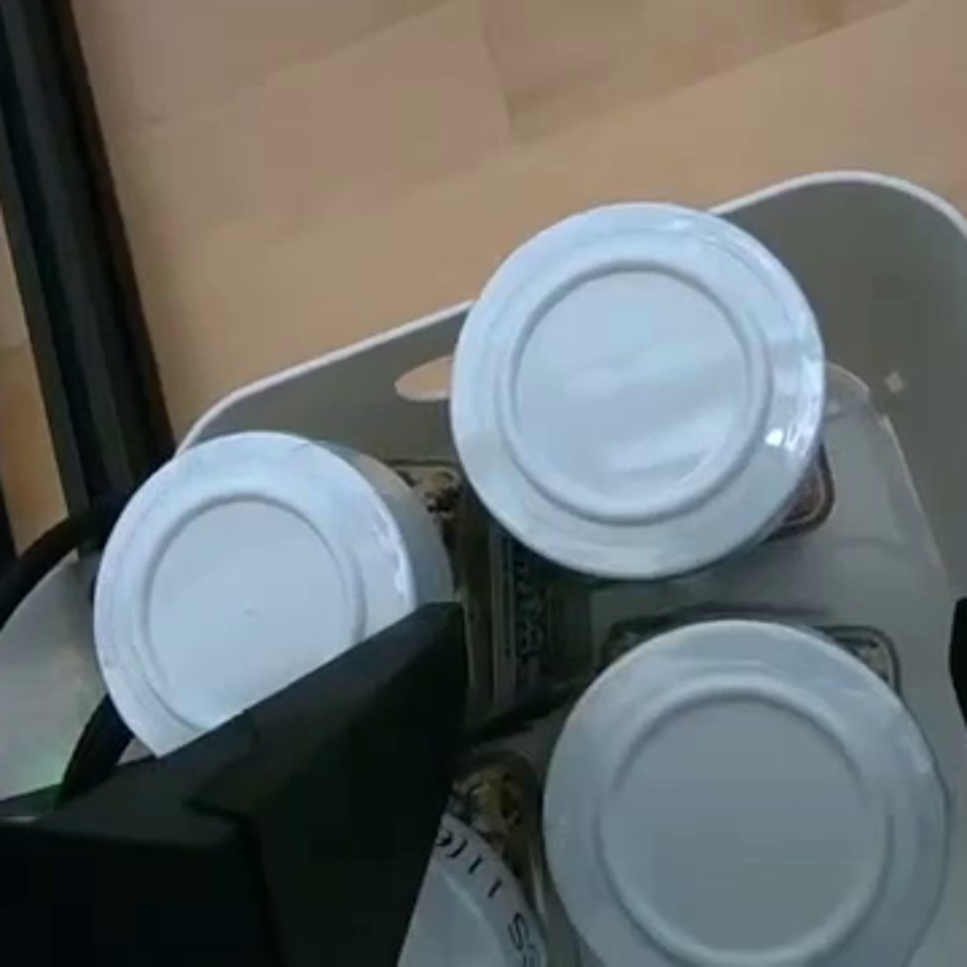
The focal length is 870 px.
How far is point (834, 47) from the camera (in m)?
0.210
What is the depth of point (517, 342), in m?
0.103
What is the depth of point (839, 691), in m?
0.094
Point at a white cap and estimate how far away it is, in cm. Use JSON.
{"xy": [637, 390], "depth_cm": 10.0}
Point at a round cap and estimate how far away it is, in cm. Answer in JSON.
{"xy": [267, 565], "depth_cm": 10.6}
